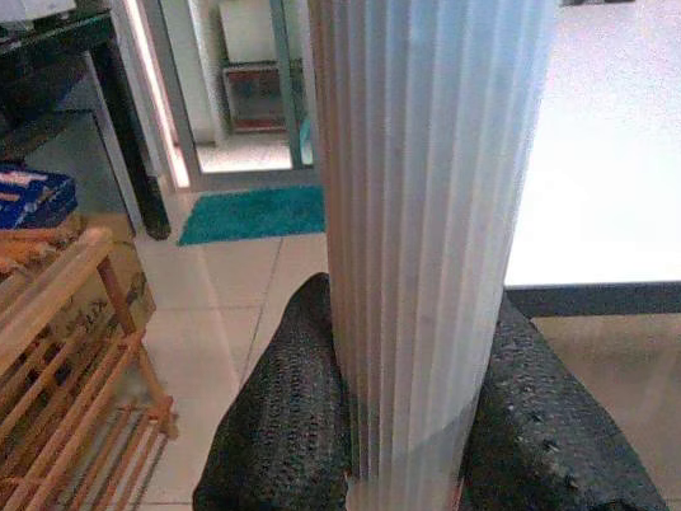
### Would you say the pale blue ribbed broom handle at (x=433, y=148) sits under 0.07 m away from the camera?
yes

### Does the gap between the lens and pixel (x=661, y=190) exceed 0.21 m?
yes

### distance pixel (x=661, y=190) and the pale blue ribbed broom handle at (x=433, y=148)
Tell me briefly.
Around 0.277 m, point to point.

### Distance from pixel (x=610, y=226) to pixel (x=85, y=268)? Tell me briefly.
Close to 0.690 m.

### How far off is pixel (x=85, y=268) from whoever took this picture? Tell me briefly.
Looks like 0.725 m.

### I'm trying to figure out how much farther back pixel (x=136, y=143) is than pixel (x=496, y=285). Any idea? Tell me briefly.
1.418 m.

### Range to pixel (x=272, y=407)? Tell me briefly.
Close to 0.062 m.

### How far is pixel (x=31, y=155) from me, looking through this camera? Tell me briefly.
About 1.198 m.

